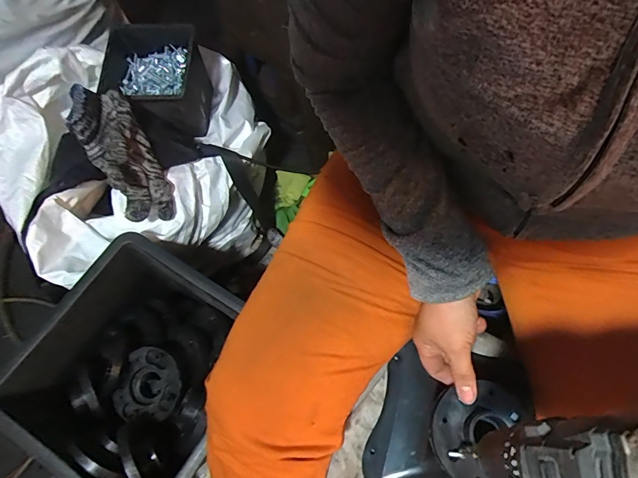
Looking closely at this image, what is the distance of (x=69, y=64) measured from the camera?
58.4cm

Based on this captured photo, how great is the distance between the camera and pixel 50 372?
0.506 m

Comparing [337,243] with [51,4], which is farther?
[51,4]

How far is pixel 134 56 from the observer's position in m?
0.631

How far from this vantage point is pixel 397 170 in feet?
1.149

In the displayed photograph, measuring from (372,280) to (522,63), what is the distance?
0.235 meters

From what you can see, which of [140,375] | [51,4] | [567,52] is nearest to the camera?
[567,52]

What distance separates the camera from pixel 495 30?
6.97 inches

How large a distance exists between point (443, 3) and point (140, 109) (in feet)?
1.584

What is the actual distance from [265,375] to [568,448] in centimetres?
23.0

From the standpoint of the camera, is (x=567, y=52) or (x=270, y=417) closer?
(x=567, y=52)

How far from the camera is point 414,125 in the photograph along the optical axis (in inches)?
13.81

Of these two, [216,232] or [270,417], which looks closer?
[270,417]

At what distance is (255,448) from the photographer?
347 millimetres

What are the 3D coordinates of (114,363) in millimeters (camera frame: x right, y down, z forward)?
(-273, 166, 521)

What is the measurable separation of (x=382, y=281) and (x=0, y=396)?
475mm

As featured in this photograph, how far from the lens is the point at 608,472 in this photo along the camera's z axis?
0.591ft

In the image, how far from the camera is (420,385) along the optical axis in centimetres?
43.6

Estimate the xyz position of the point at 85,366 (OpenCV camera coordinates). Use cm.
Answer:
(-31.9, 17.4, 53.5)

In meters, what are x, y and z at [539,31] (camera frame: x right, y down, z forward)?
(0.100, -0.094, 0.176)

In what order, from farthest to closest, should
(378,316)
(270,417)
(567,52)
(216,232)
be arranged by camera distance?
(216,232), (378,316), (270,417), (567,52)

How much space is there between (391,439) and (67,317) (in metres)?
0.425

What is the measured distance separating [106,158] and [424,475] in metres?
0.535
